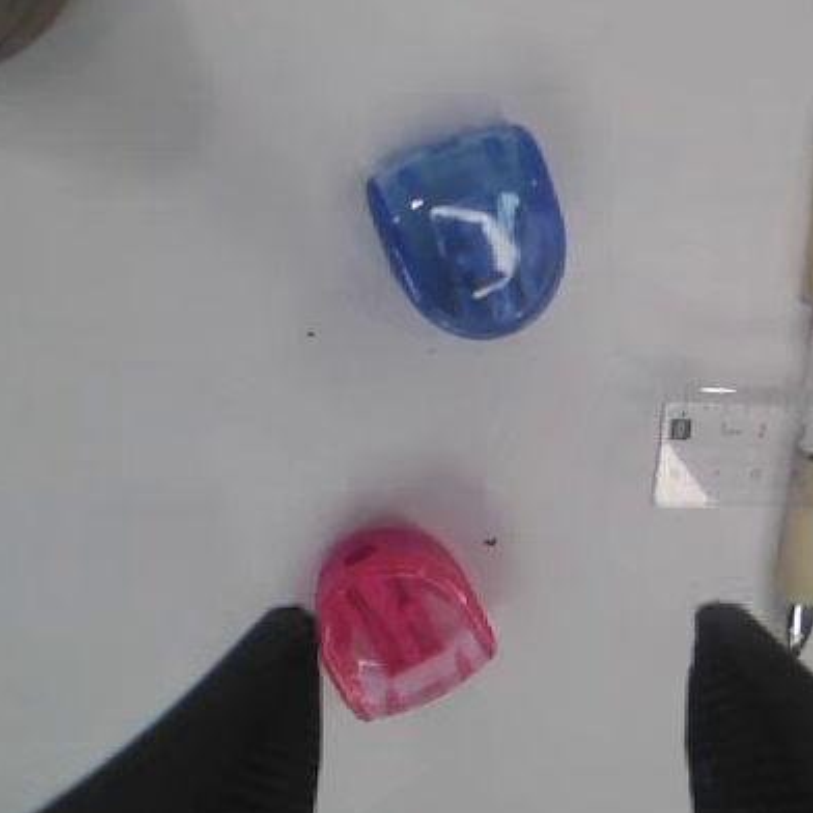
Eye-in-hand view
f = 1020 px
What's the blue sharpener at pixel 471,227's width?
That'd be about 3.6 centimeters.
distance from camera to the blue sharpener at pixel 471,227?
The depth is 20.2 centimeters.
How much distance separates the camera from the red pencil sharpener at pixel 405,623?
The red pencil sharpener at pixel 405,623 sits about 22.6 centimeters away.
